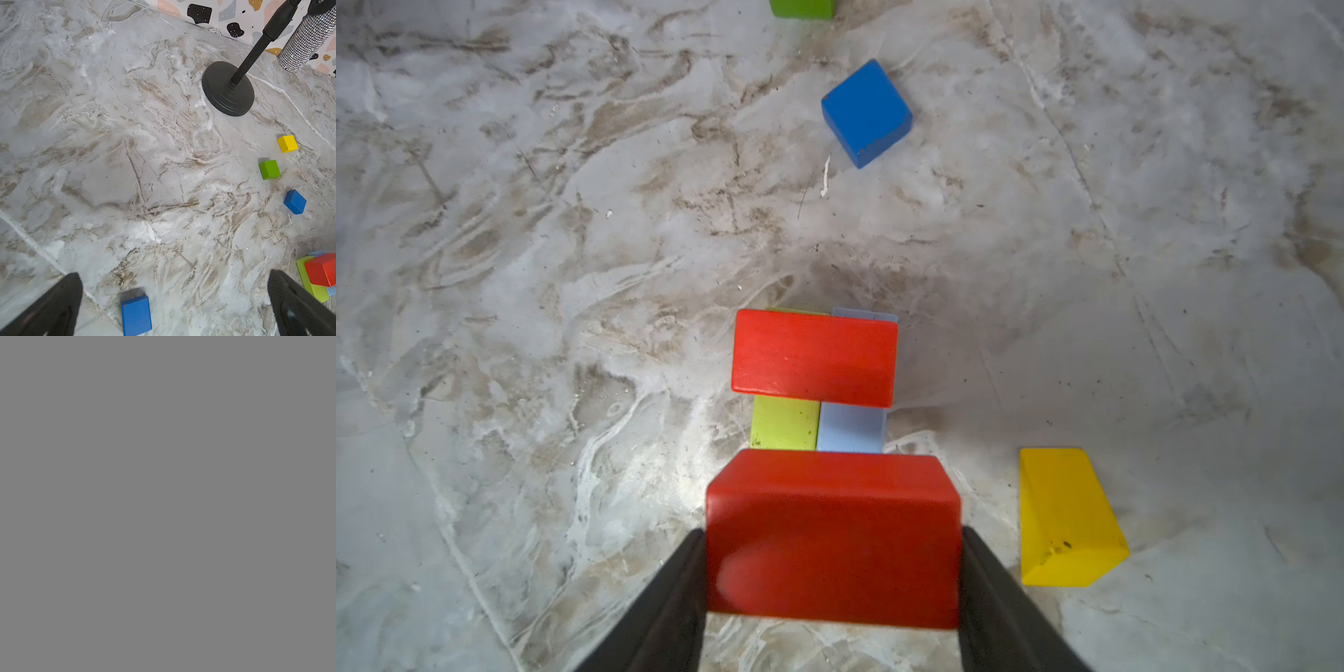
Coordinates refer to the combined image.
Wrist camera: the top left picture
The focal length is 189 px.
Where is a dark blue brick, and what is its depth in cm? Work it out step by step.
Position in the image: (136, 314)
Endpoints: (122, 317), (150, 314)
Size in the image = √((150 − 122)² + (317 − 314)²) = 28 px
Real size ≈ 3.0 cm
Distance from the camera = focal length × real size / size in the image = 189 × 3.0 / 28 = 20.2 cm
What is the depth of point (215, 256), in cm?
27.0
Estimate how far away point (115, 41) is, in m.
0.33
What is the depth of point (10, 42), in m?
0.26
